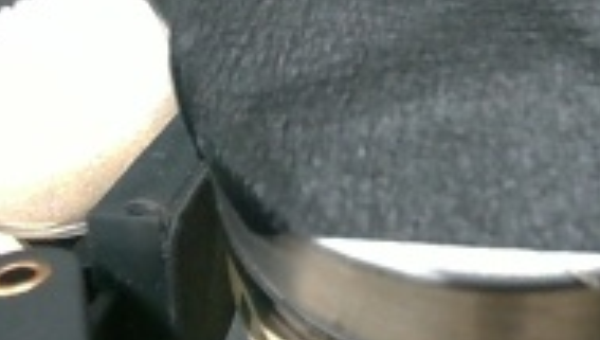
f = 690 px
| nearer item, the point at (52, 322) vs the point at (80, 170) | The point at (52, 322) |
| dist the point at (80, 170) to the point at (11, 154) | 1.4 cm |
| the point at (23, 230) depth value | 17.0 cm |
